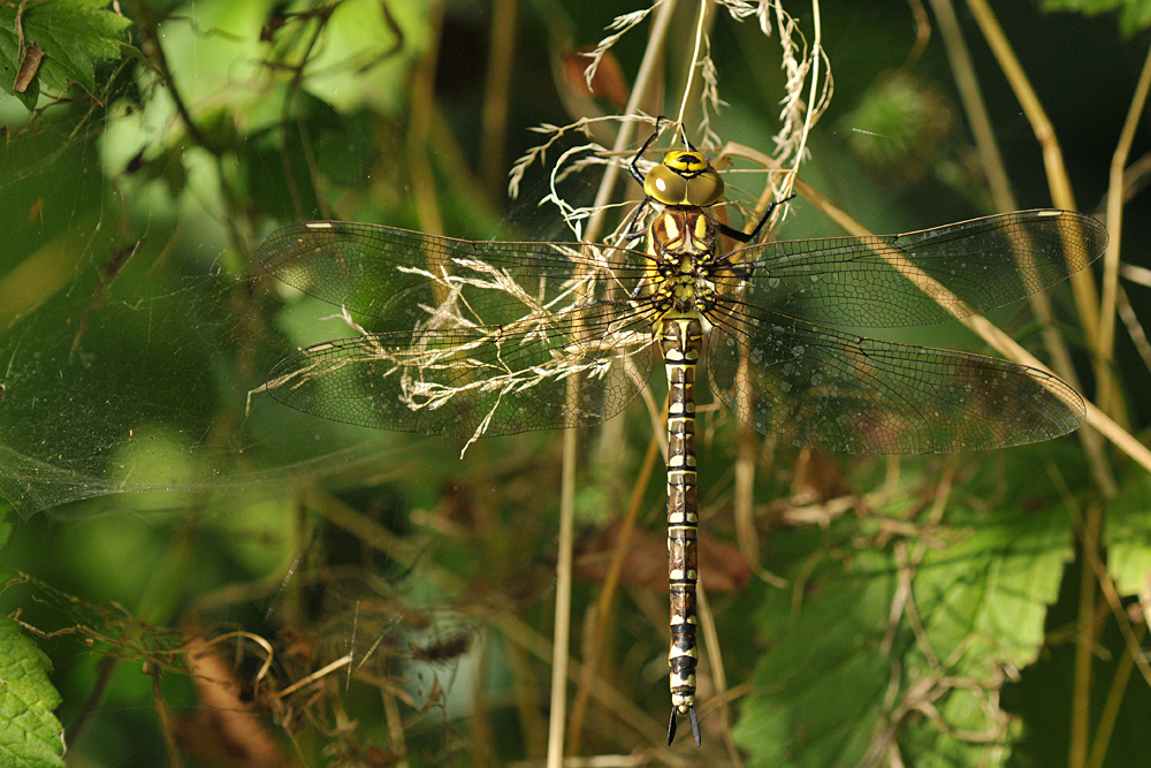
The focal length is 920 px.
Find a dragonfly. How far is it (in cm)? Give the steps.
Location: (684, 319)
Edge pixels: (287, 359), (1081, 400)
Span in the image = √((1081 − 287)² + (400 − 359)²) = 795 px
Actual span ≈ 9.6 cm
Depth = focal length × actual span / span in the image = 920 × 9.6 / 795 = 11.1 cm
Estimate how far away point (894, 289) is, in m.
0.112
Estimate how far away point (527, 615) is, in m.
0.153
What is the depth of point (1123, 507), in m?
0.135
